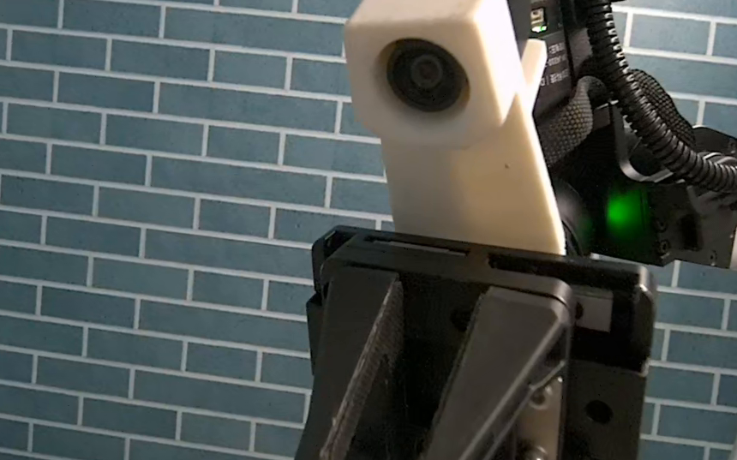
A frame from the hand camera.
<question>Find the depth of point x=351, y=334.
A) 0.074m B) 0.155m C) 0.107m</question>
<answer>B</answer>
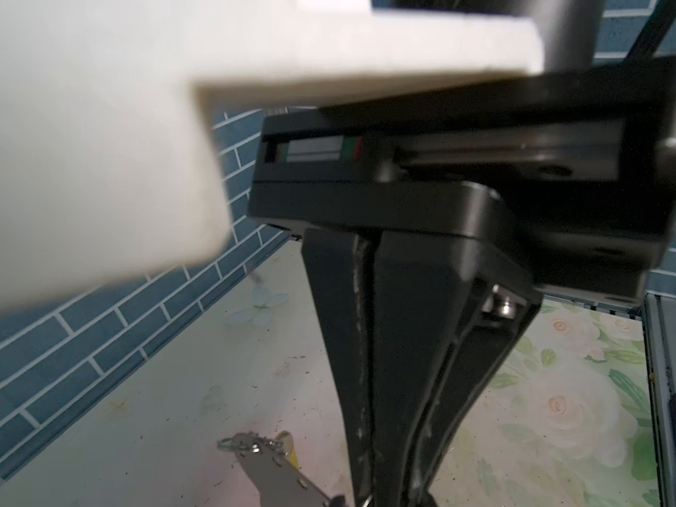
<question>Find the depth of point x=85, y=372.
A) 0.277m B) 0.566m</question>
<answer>B</answer>
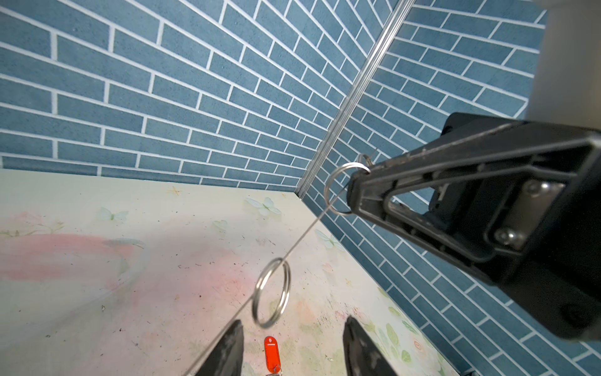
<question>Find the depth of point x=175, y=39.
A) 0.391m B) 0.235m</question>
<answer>A</answer>
